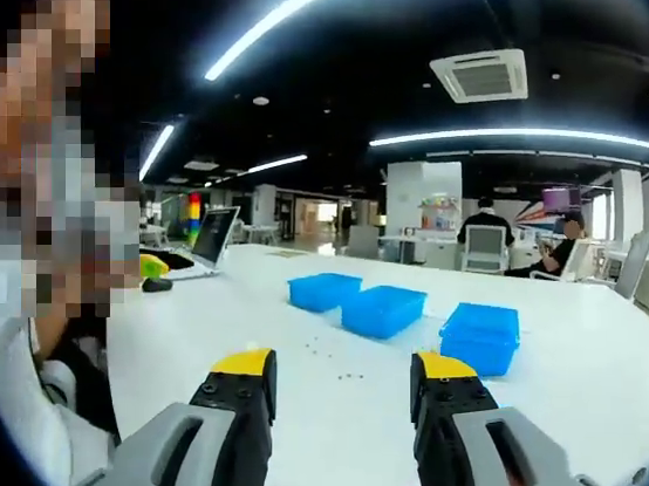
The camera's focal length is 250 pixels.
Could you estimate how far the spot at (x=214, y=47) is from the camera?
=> around 1749 mm
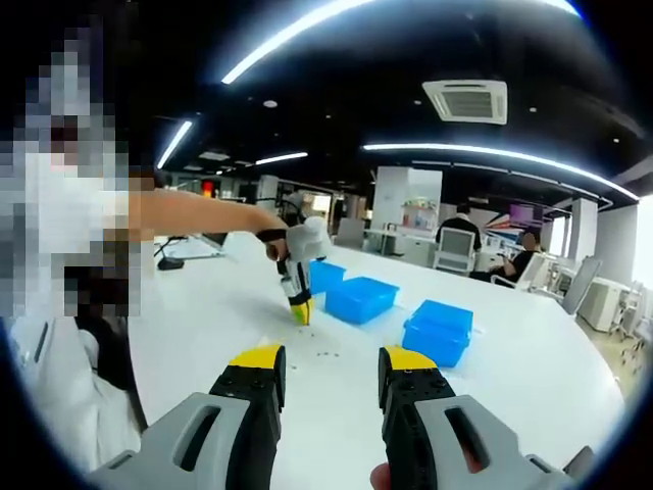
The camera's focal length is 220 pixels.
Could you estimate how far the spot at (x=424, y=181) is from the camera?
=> around 3878 mm
